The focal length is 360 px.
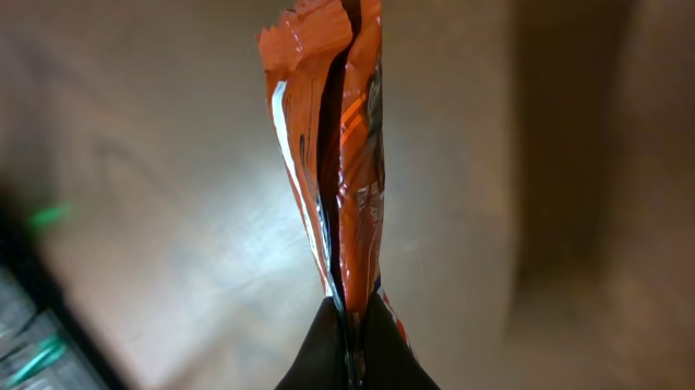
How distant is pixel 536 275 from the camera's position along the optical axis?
0.204 metres

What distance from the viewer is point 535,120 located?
0.614ft

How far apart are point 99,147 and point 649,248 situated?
0.389 metres

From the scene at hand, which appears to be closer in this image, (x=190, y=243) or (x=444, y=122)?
(x=444, y=122)

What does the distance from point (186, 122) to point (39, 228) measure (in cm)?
22.3

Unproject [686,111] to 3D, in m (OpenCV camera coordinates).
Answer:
(0.159, -0.039, 0.166)

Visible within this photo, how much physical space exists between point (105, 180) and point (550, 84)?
0.339 metres

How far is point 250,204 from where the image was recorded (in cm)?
25.8

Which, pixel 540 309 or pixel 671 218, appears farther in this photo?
pixel 540 309

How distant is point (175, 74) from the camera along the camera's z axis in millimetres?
254

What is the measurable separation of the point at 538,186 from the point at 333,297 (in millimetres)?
162

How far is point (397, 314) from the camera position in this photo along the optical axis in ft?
0.783

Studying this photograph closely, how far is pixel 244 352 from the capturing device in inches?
11.50

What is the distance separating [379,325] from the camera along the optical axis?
7.4 cm

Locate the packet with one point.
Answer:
[346,162]

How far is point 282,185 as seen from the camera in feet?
0.804

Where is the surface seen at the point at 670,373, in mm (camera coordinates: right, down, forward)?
(176, 97, 193)

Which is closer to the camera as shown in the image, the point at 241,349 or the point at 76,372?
the point at 241,349
